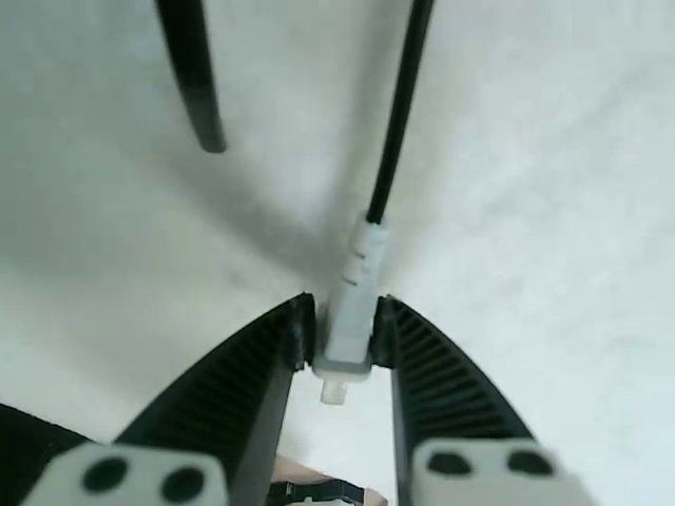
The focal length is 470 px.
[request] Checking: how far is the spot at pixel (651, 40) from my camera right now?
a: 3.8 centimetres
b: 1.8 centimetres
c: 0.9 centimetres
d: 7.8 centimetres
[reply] d
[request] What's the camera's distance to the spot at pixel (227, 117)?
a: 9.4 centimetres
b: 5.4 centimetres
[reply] a
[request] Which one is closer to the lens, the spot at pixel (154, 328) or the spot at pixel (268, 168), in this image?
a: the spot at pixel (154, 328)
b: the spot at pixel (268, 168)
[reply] b
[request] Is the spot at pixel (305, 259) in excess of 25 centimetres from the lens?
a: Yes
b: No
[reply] b
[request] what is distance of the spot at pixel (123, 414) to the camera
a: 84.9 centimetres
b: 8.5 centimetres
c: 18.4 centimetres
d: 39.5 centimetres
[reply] c
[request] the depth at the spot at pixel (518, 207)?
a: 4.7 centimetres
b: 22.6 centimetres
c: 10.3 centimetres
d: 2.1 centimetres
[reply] c
